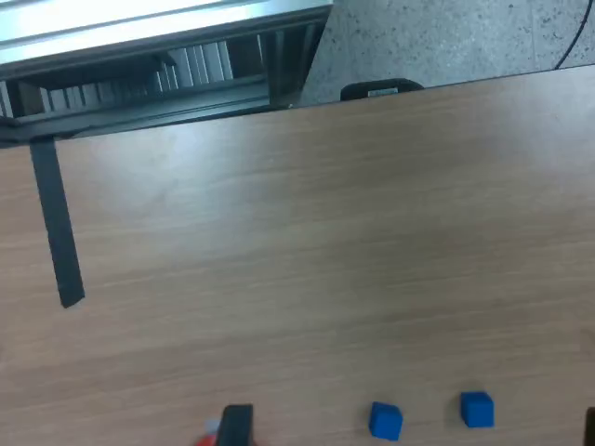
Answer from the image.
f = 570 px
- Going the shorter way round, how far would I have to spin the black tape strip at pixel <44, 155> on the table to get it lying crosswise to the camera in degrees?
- 81 degrees
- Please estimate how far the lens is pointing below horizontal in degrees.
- 84 degrees
